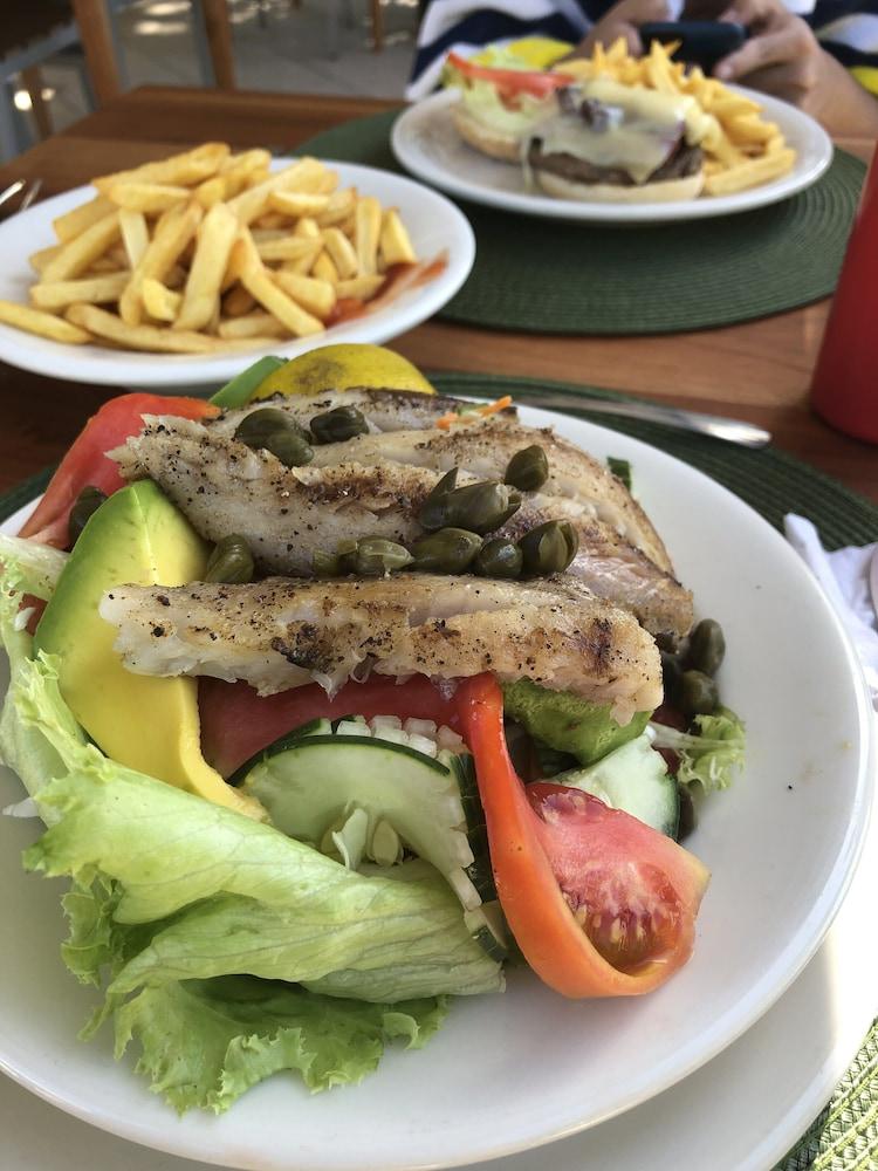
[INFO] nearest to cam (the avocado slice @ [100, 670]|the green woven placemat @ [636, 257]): the avocado slice
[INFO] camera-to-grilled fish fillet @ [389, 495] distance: 422 mm
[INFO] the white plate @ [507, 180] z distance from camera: 787 mm
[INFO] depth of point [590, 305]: 674 mm
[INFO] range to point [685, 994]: 361 mm
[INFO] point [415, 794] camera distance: 374 mm
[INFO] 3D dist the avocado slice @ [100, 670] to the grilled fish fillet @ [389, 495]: 104 mm
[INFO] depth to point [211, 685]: 404 mm
